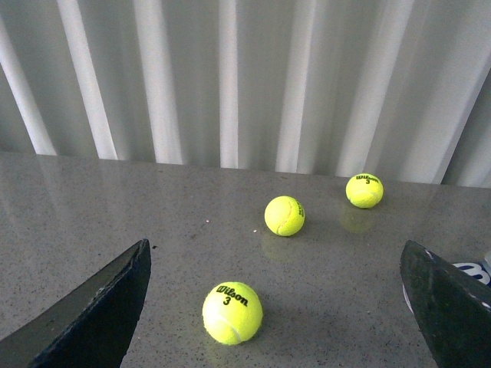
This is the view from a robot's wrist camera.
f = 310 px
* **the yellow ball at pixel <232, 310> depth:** 32 centimetres
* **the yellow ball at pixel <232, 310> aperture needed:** 7 centimetres
